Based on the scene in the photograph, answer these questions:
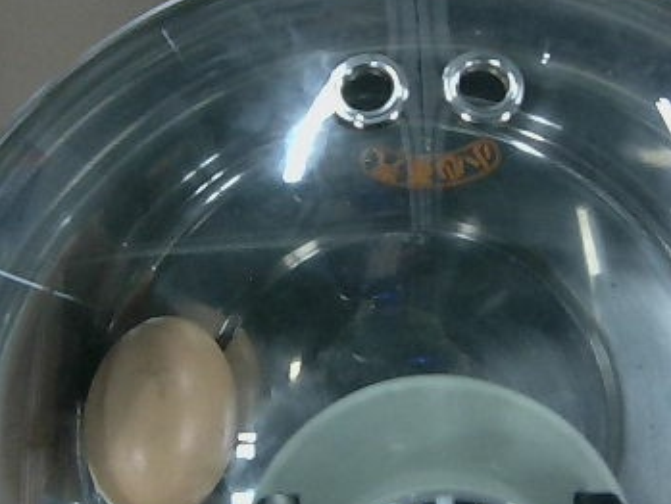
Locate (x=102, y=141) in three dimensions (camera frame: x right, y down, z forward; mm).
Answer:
(-54, -26, 209)

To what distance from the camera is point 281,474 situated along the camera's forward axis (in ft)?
0.53

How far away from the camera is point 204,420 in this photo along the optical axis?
254 mm

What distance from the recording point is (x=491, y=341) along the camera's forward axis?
28.7cm

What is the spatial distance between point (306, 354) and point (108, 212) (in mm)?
90

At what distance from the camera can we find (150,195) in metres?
0.24

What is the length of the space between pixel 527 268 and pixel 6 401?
15.4cm

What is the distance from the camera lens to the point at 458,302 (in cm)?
28.7

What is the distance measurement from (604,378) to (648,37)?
0.382ft

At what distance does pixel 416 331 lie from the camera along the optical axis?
0.29 metres

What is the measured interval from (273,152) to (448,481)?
13.5 centimetres

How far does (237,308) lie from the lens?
0.931 ft

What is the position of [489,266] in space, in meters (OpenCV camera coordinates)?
(0.049, 0.005, 0.281)

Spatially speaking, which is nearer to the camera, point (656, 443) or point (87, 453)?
point (87, 453)

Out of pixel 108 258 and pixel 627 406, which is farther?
pixel 627 406

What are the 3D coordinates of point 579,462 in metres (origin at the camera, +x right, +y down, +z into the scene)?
(0.044, 0.038, 0.159)

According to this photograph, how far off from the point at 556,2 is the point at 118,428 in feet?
0.52

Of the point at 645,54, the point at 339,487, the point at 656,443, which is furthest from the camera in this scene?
the point at 656,443

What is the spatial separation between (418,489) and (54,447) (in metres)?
0.13

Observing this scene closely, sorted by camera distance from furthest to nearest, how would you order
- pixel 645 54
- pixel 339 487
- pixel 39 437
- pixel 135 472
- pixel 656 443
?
pixel 656 443
pixel 135 472
pixel 39 437
pixel 645 54
pixel 339 487

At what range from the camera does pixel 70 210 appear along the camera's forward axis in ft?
0.69

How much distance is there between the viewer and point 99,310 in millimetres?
247

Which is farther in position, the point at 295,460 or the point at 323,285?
the point at 323,285
